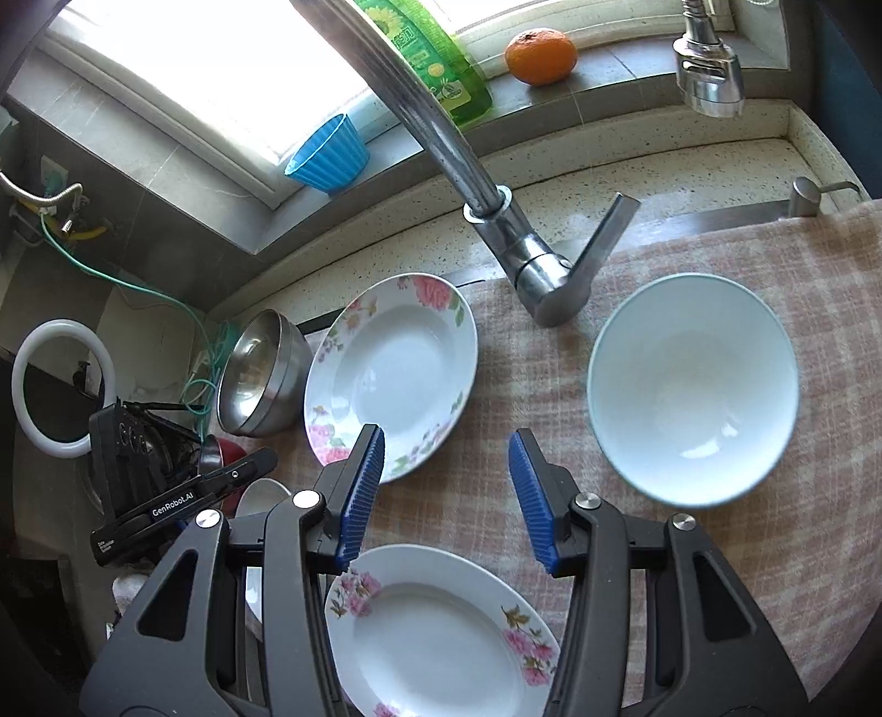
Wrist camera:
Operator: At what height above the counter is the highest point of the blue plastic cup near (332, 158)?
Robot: about 0.113 metres
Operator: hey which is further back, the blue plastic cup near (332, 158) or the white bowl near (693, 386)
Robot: the blue plastic cup
